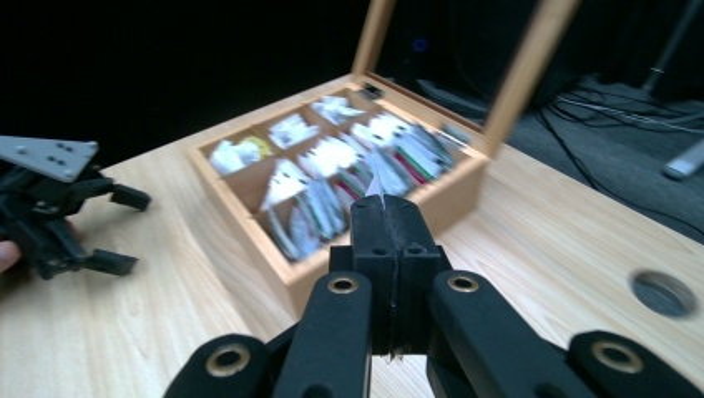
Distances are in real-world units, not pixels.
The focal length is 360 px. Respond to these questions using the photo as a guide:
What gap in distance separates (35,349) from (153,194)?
0.656ft

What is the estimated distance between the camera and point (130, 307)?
1.123 ft

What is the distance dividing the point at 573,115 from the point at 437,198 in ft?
5.630

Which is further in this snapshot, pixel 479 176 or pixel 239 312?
pixel 479 176

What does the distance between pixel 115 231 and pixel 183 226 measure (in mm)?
80

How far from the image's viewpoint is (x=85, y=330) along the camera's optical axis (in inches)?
12.89

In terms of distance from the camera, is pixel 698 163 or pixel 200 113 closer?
pixel 200 113

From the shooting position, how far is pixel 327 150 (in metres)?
0.387

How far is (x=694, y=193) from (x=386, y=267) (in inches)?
68.04

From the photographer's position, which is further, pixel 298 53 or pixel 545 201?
pixel 298 53

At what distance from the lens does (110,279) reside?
36.7 centimetres

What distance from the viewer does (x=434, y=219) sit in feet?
1.156

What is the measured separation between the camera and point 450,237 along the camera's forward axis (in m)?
0.379

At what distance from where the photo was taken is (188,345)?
31.1 cm

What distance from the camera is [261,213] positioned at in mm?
318

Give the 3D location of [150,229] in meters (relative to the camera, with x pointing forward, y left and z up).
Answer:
(0.415, 0.233, -0.036)

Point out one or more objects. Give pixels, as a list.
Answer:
- bag [377,184]

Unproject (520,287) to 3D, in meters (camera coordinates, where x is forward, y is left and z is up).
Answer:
(0.332, -0.156, -0.082)
